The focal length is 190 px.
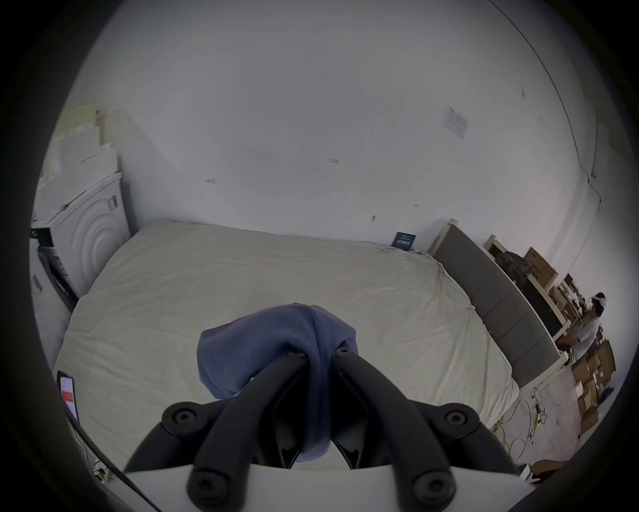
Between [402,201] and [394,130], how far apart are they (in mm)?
439

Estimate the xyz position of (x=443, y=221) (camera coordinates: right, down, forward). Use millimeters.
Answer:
(925, -260, 1217)

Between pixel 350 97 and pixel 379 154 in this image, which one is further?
pixel 379 154

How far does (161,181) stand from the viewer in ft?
2.592

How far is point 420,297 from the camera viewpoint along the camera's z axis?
2.834 ft

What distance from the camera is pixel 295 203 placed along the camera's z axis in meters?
1.019

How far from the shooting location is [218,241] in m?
0.888

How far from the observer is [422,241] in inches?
51.45

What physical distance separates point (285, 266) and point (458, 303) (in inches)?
38.06

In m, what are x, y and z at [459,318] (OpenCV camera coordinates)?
(0.734, 0.327, 0.784)

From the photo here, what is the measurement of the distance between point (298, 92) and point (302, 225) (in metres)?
0.727

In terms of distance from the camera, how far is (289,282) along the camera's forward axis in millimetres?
779

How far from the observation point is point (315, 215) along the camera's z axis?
1079 millimetres

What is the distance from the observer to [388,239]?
1.255 m

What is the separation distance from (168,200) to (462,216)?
2.056m

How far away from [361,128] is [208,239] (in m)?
0.969

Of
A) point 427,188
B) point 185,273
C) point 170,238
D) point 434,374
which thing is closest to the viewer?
point 434,374

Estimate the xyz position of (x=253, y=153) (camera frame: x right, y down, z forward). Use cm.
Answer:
(-32.6, -51.1, 82.3)

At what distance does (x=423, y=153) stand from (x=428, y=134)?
4.93 inches

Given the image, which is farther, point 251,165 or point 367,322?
point 251,165

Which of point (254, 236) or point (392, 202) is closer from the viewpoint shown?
point (254, 236)

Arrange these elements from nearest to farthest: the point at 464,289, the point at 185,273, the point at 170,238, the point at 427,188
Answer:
the point at 185,273
the point at 170,238
the point at 464,289
the point at 427,188

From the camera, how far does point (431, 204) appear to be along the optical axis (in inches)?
44.18
